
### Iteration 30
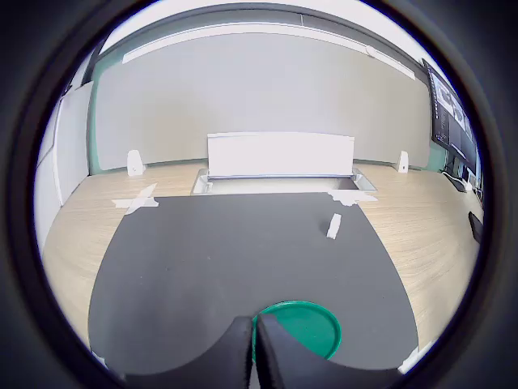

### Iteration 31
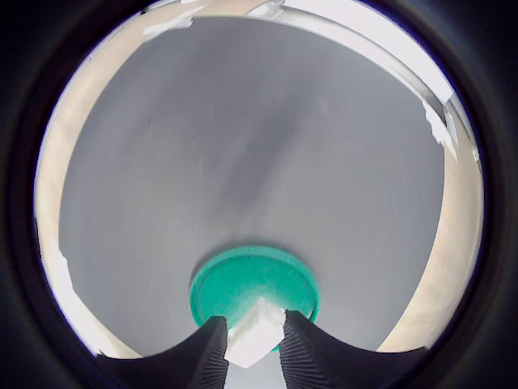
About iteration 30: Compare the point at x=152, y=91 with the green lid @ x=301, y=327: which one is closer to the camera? The green lid @ x=301, y=327
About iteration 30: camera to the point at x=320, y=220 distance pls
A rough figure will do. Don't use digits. Thirty-two centimetres
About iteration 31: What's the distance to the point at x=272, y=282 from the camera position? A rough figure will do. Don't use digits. Fourteen centimetres
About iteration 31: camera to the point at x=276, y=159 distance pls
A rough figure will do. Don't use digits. Fifteen centimetres
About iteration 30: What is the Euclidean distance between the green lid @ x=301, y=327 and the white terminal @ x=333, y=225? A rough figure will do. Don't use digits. Fifteen centimetres
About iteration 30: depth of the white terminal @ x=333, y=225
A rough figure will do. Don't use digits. Twenty-eight centimetres
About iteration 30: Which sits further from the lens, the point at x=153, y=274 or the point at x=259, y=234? The point at x=259, y=234
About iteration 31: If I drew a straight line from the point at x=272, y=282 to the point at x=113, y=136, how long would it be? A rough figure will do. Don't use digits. Seventeen centimetres
